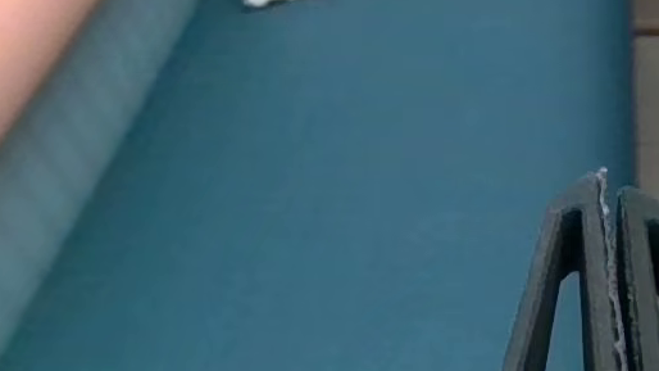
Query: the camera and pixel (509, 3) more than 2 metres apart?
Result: No
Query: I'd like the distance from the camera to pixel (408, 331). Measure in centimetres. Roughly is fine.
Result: 67 centimetres
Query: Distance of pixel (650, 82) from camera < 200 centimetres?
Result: Yes
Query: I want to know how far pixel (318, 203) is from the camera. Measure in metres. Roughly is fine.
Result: 0.81 metres
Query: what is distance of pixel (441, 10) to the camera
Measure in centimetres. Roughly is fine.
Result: 99 centimetres
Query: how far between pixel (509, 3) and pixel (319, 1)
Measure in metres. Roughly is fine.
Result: 0.24 metres
